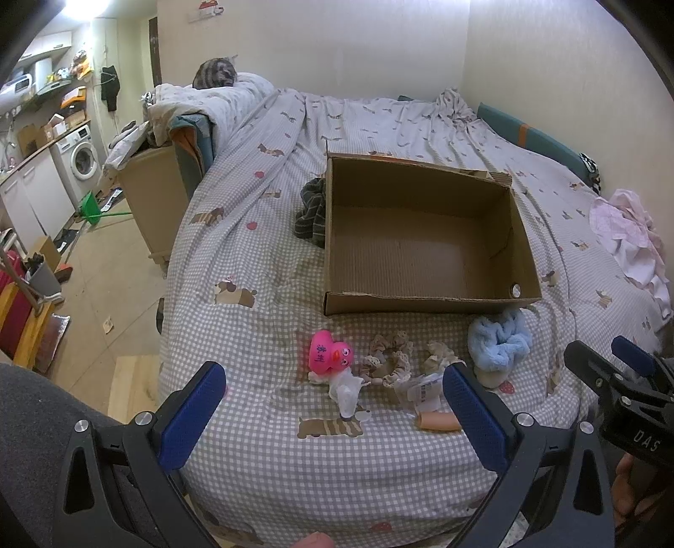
What's the z-distance of the pink duck toy from the camera? Answer in cm. No need to be exact. 24 cm
between point (411,226) and point (349,481) which is further from camera Point (411,226)
Find a dark striped cloth. Give the pixel, then the depth in cm. (312,213), 41 cm
Find the empty brown cardboard box. Give the pixel, then the depth in cm. (421,249), 38 cm
